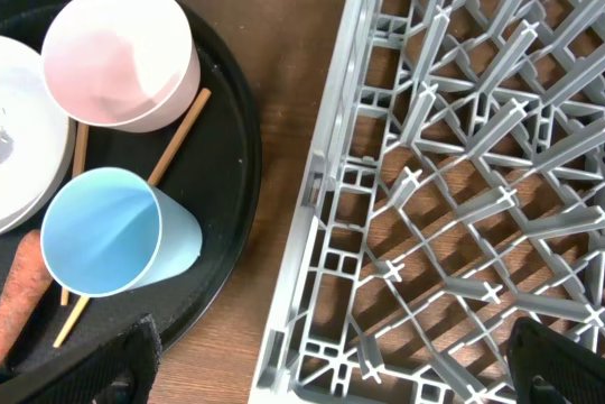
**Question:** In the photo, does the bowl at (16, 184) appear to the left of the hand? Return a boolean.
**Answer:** True

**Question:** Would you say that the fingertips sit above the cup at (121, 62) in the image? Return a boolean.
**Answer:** False.

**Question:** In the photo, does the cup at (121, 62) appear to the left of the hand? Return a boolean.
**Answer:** True

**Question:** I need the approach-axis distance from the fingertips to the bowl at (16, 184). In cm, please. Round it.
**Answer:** Roughly 22 cm.

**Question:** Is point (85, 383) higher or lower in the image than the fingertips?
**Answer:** Lower.

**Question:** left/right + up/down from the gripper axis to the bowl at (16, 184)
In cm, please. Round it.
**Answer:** Left: 27 cm, down: 5 cm.

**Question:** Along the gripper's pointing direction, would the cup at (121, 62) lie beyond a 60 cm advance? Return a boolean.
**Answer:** False

